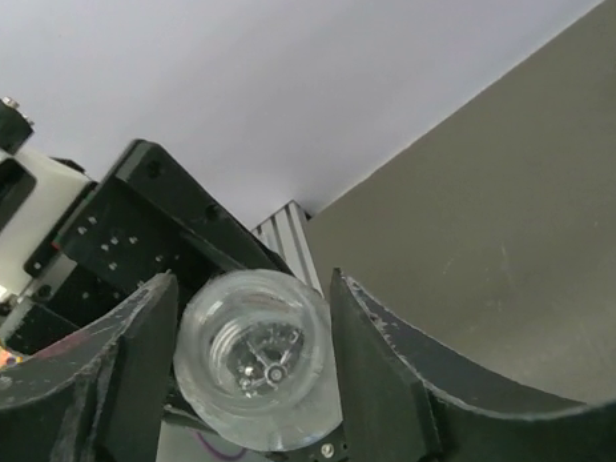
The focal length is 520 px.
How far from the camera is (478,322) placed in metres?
0.56

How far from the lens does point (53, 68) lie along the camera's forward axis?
1.984 ft

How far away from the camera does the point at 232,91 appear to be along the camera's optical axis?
680mm

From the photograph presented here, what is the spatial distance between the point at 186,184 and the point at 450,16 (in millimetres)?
575

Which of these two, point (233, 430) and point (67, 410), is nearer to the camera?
point (67, 410)

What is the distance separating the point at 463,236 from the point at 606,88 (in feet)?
0.74

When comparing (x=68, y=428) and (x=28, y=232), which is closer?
(x=68, y=428)

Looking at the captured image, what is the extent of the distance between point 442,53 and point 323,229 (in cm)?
29.2

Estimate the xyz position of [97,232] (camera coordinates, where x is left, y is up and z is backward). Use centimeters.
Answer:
(8.9, -0.1, -21.4)

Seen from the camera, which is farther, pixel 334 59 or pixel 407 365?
pixel 334 59

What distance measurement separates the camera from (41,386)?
0.07 metres

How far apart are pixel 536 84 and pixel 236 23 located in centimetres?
38.0

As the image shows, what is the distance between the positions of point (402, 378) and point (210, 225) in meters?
0.16

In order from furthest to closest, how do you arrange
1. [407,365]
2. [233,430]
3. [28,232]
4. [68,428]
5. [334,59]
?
[334,59] > [28,232] > [233,430] > [407,365] > [68,428]

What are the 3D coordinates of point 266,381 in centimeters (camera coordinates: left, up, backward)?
(1.4, -4.9, -17.2)

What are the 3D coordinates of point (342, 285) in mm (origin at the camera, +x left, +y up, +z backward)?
(-9, -14, -134)

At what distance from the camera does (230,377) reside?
17.1 centimetres

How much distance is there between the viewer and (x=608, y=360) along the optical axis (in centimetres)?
46.8

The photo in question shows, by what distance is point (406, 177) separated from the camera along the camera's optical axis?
28.41 inches

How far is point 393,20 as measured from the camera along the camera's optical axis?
666mm

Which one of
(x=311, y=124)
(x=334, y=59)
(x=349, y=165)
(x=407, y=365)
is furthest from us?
(x=349, y=165)

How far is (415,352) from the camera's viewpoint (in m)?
0.09

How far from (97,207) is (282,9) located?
0.49m
